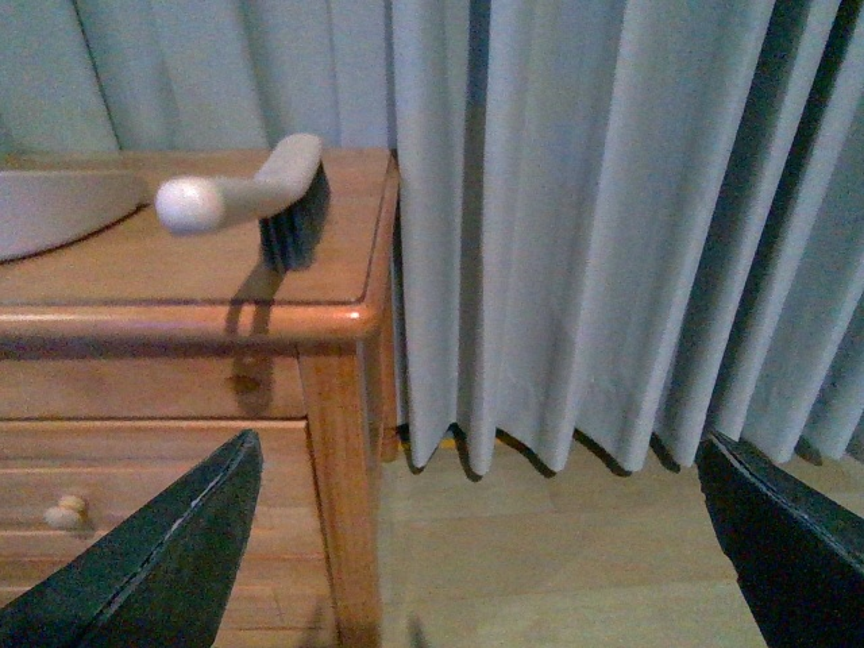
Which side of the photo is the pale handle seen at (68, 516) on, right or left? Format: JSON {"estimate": "left"}
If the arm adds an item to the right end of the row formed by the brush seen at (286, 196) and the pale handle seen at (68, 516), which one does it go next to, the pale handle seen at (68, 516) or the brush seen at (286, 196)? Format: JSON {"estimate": "the brush"}
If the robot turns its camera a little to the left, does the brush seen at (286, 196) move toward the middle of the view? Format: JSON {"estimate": "yes"}
